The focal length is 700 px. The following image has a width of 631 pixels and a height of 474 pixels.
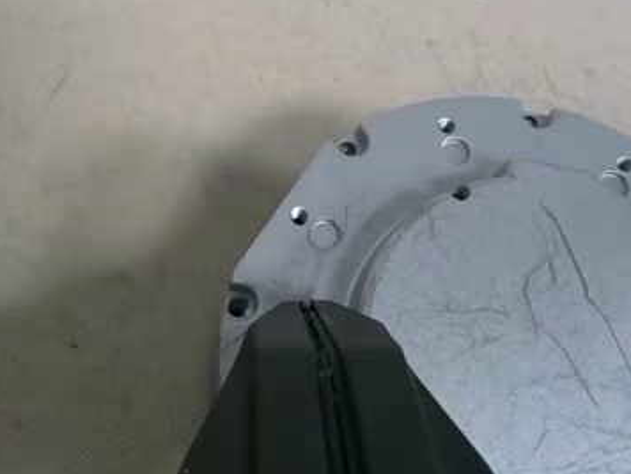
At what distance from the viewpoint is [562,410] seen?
0.334ft

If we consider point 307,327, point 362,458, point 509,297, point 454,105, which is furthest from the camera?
point 454,105

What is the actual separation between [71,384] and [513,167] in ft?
0.276

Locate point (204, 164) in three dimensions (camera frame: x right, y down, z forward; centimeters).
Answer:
(-2.4, -1.5, 14.7)

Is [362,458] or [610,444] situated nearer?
[362,458]

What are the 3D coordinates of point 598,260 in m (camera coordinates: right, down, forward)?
(0.044, 0.004, 0.114)

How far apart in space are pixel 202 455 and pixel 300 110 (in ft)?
0.374

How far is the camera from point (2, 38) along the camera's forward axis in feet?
0.440

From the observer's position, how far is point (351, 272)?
109 millimetres

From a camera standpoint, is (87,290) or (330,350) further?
(87,290)

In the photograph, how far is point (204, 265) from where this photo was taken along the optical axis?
0.137m

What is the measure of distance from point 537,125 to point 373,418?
0.288 feet

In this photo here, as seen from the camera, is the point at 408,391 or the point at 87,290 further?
the point at 87,290

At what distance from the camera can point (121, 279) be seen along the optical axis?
0.128 m

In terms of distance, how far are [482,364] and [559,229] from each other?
0.028 metres

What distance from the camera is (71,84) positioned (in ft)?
0.453

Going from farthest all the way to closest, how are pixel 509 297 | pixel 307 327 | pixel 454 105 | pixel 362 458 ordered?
pixel 454 105 → pixel 509 297 → pixel 307 327 → pixel 362 458

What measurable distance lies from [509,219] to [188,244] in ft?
0.199

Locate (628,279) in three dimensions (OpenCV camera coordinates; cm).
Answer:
(4.9, 0.7, 11.3)

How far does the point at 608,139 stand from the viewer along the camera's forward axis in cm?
13.8

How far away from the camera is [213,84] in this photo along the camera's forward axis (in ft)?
0.512

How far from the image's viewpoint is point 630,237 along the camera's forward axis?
0.387 feet
